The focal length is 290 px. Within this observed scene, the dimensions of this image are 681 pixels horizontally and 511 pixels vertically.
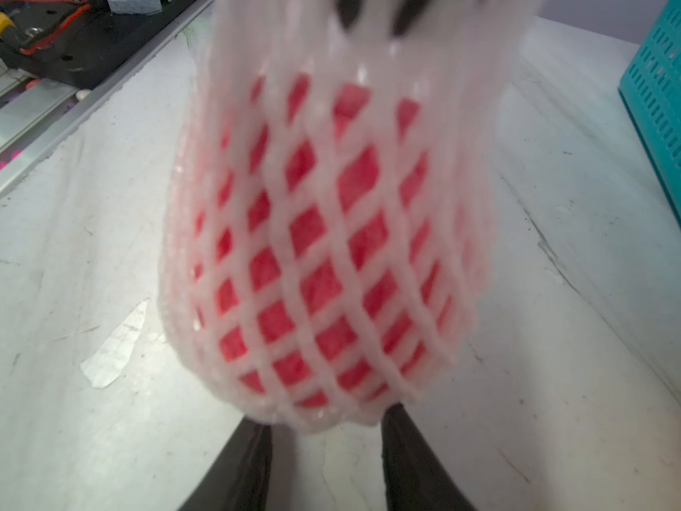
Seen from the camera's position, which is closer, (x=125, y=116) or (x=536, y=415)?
(x=536, y=415)

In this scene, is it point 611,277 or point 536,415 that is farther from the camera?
point 611,277

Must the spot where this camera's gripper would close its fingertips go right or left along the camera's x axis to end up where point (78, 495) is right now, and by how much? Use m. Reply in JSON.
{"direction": "left", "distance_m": 0.071}

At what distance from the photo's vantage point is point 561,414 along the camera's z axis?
12.4 centimetres

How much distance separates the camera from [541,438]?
0.384ft

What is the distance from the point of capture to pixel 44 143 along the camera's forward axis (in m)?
0.139

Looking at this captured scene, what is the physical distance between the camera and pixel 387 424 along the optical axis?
0.090m

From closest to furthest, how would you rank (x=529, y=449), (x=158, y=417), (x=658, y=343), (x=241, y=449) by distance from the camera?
(x=241, y=449)
(x=158, y=417)
(x=529, y=449)
(x=658, y=343)

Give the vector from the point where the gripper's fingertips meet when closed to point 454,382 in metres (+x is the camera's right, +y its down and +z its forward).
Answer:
(0.052, -0.001, 0.025)

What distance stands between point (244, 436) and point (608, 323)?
0.177 metres

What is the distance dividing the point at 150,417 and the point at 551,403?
154mm

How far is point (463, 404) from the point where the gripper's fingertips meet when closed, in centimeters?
5.8

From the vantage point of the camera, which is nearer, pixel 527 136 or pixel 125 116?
pixel 125 116

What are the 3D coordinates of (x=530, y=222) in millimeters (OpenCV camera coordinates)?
(114, -19, 180)

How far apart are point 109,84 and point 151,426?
19.1cm

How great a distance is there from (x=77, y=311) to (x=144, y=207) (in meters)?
0.050

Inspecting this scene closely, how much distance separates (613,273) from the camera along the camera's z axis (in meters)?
0.172

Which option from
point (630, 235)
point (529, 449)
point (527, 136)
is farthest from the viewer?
point (527, 136)

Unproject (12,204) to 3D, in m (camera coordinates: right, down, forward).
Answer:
(-0.147, -0.021, 0.118)

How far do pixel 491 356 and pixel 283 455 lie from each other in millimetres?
94

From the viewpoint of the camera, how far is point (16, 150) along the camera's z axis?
0.135 metres

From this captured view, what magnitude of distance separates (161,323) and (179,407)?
3.0 centimetres

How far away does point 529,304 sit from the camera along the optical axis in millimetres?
148

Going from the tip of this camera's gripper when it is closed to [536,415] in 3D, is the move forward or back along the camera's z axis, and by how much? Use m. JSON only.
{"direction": "forward", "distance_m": 0.025}

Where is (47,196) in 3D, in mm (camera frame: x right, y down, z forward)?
(-136, -25, 123)

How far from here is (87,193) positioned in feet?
0.421

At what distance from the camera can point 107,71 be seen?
17.2 centimetres
